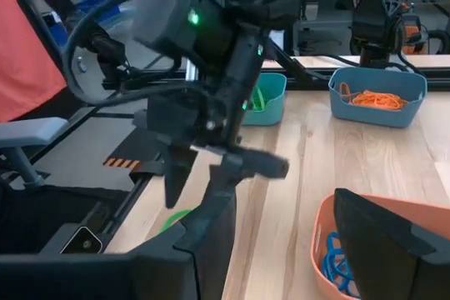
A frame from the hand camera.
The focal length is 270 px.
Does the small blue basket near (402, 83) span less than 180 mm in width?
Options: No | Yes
Yes
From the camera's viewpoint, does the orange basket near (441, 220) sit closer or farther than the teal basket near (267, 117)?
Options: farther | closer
closer
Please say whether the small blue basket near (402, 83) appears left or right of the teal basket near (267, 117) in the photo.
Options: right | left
right
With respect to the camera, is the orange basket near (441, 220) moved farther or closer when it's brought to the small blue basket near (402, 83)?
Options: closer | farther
farther
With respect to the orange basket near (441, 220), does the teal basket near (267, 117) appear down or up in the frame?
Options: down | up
up
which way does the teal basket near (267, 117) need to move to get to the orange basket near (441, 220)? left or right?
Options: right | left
right
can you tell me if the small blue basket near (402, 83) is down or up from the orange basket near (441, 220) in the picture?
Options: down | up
up
